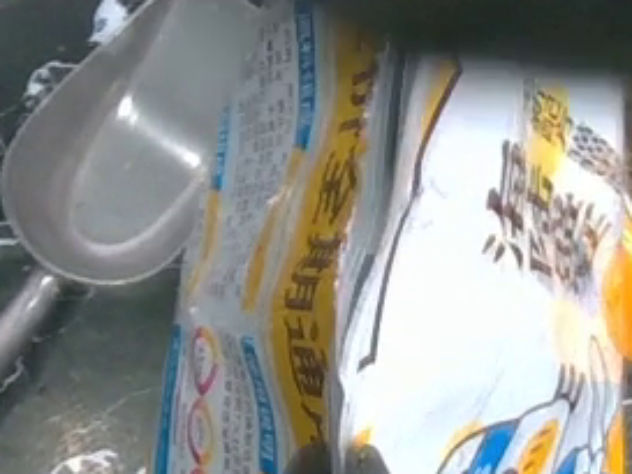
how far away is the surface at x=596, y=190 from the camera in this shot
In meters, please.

Roughly 0.196 meters.

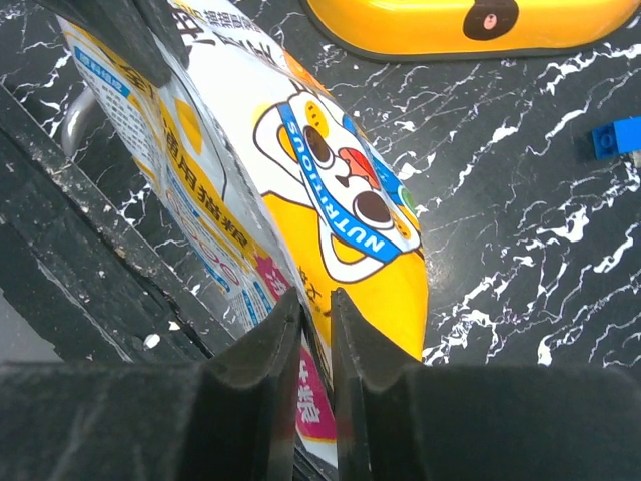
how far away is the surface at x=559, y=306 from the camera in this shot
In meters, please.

Roughly 0.417 meters.

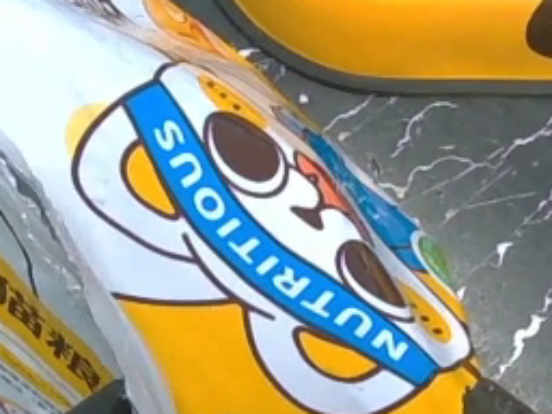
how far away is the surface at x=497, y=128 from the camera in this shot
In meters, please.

Roughly 0.422 meters.

